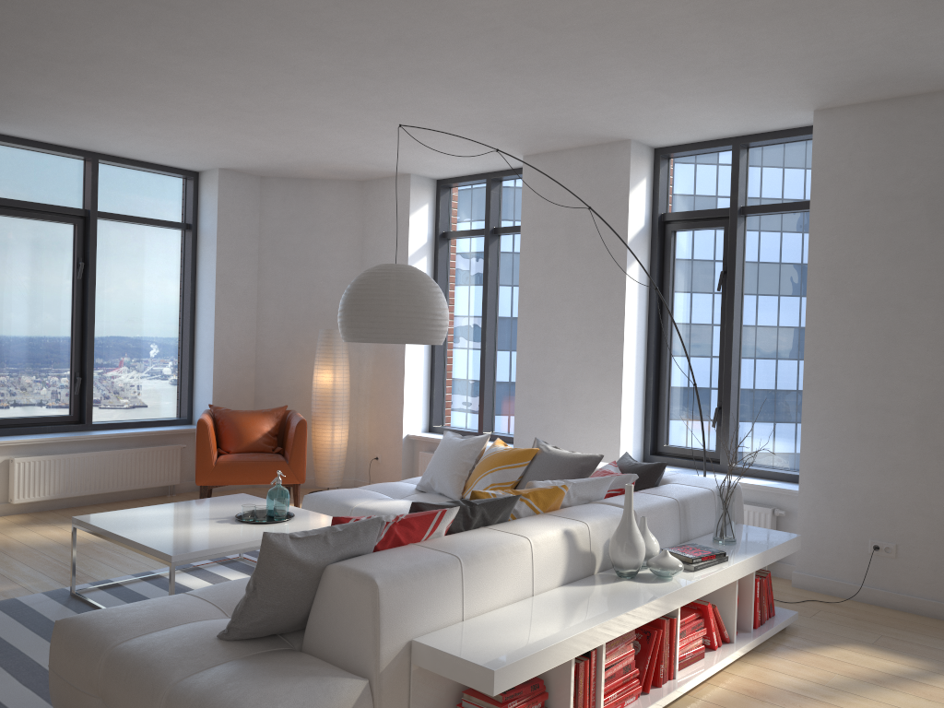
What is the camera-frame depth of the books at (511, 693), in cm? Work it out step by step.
Edge pixels: (464, 693), (543, 681)
Real size across the view ≈ 28.2 cm
Apparent size = sqrt((543 - 464)^2 + (693 - 681)^2) = 80 px
Focal length ≈ 820 px
Depth = focal length * real size / apparent size = 820 * 28.2 / 80 = 289.1 cm
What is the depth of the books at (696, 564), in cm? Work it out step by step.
Edge pixels: (671, 555), (725, 553)
Real size across the view ≈ 25.0 cm
Apparent size = sqrt((725 - 671)^2 + (555 - 553)^2) = 54 px
Depth = focal length * real size / apparent size = 820 * 25.0 / 54 = 379.6 cm
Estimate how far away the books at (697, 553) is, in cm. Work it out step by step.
Edge pixels: (670, 553), (726, 553)
Real size across the view ≈ 26.0 cm
Apparent size = 726 - 670 = 56 px
Depth = focal length * real size / apparent size = 820 * 26.0 / 56 = 380.7 cm
